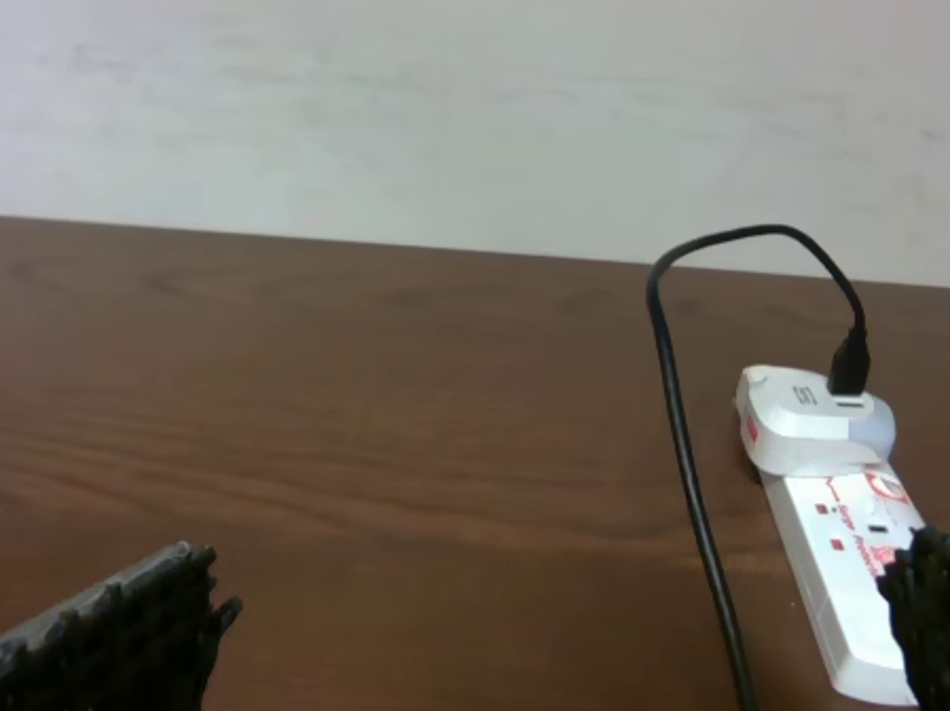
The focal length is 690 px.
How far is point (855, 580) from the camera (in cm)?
27.3
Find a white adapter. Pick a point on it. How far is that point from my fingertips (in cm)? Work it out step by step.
Where the fingertips would meet: at (536, 606), depth ≈ 9.5 cm
White adapter: at (819, 439), depth ≈ 32.7 cm
Ahead = object depth - fingertip depth = 32.7 - 9.5 = 23.2 cm
Right of the fingertips ≈ 13.5 cm
Down from the fingertips ≈ 0.6 cm
Total distance = sqrt(ahead^2 + right^2 + down^2) = sqrt(23.2^2 + 13.5^2 + 0.6^2) = 26.8 cm
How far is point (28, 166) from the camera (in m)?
0.602
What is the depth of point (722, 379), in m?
0.441
